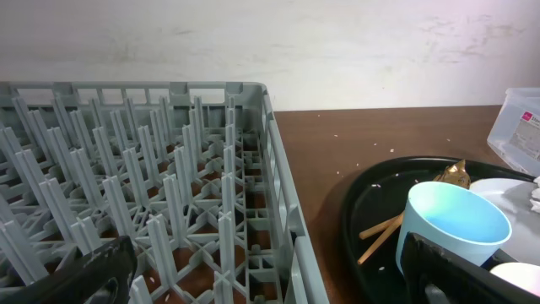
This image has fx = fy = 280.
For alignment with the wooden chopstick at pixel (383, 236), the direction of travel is right.
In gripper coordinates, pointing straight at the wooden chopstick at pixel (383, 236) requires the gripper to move down.
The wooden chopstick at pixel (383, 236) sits 31.5 centimeters from the camera.
